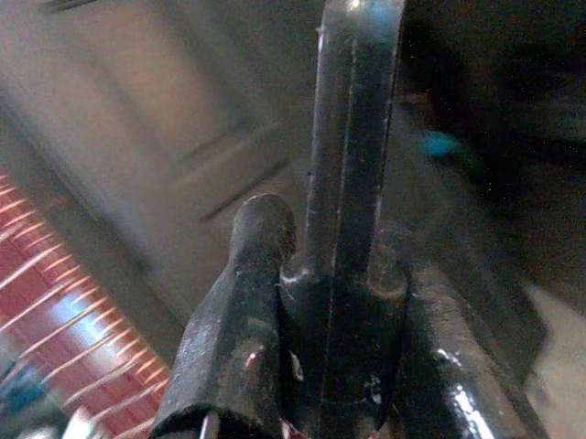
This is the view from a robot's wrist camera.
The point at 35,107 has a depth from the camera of 22.2 inches.
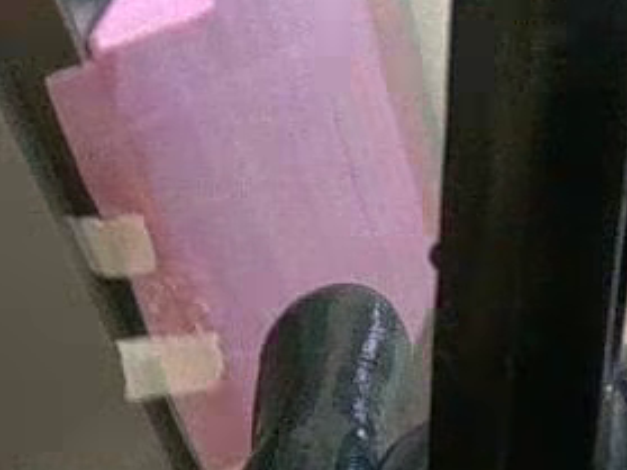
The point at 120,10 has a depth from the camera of 19.6 inches.
